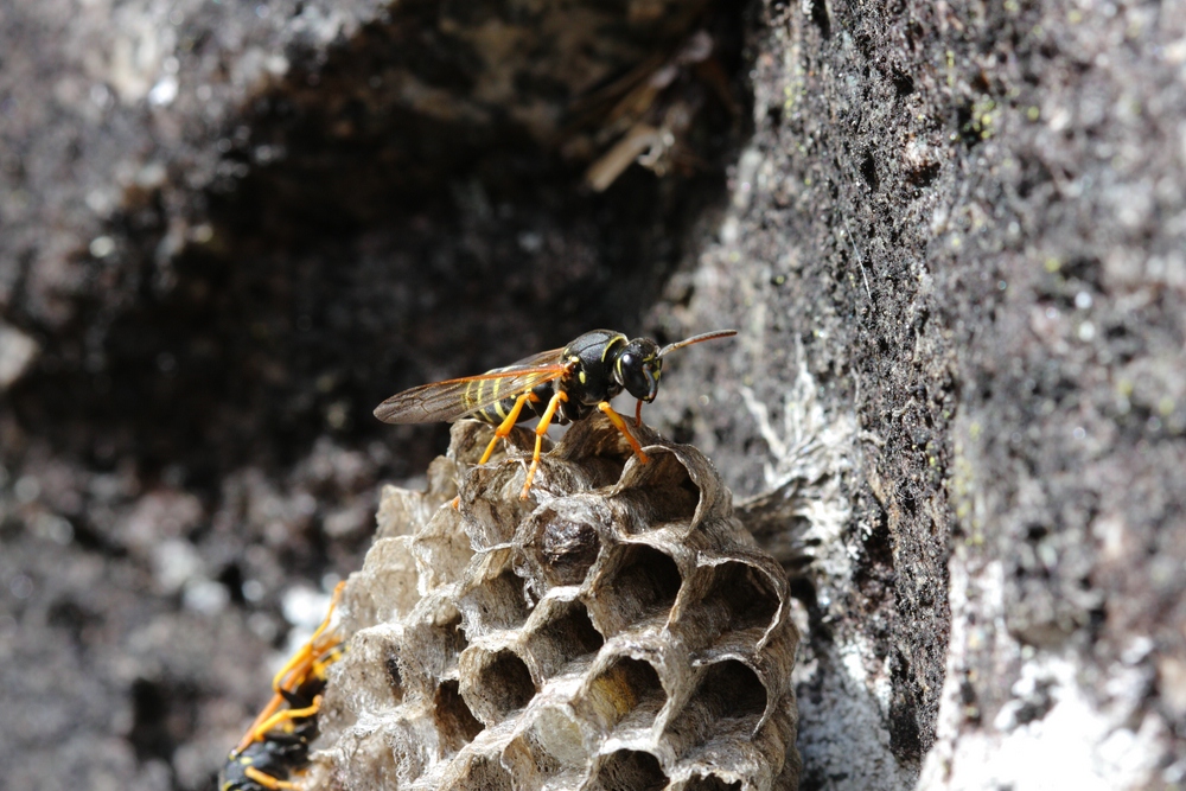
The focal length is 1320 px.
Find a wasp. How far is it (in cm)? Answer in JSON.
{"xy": [546, 390], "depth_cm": 7.9}
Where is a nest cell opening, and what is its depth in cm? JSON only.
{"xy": [735, 600], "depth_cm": 7.3}
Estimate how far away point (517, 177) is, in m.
0.104
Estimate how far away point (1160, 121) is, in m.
0.052
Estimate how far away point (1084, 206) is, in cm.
5.4
